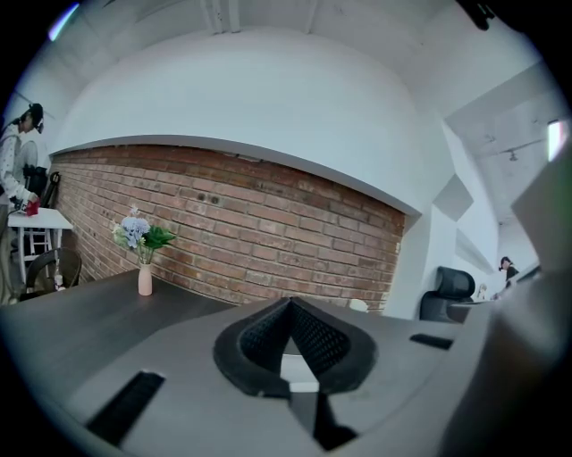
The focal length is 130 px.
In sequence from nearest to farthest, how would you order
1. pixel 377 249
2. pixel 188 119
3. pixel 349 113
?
pixel 188 119, pixel 349 113, pixel 377 249

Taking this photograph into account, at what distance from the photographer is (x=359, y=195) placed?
658mm

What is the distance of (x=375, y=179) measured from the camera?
519mm

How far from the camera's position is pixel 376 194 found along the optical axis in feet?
1.872

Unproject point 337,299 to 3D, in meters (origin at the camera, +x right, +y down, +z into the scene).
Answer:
(0.255, 0.361, 0.622)

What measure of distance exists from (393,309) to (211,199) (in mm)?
1139

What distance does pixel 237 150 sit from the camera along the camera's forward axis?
0.509 meters

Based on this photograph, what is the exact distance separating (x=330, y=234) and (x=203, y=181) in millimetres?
656

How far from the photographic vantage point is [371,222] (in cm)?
66.3

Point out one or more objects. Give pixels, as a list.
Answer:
- case (300, 371)

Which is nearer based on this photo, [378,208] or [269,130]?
[269,130]

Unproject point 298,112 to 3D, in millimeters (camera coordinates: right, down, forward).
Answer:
(47, -516, 483)

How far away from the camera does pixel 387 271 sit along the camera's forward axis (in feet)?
2.197

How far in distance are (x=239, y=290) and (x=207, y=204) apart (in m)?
0.418

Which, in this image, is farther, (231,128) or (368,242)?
(368,242)

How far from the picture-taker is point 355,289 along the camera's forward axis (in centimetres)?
63.7

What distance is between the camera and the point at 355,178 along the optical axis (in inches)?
19.92

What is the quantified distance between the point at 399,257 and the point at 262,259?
0.803 meters
